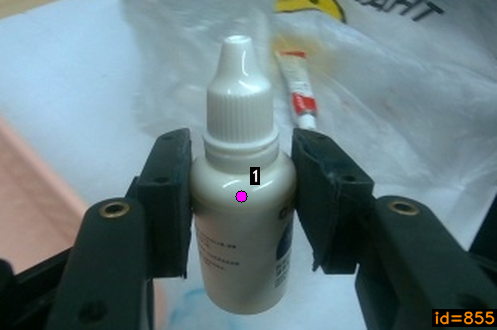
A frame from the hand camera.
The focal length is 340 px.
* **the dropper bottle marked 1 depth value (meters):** 0.095
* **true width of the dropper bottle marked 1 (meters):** 0.031
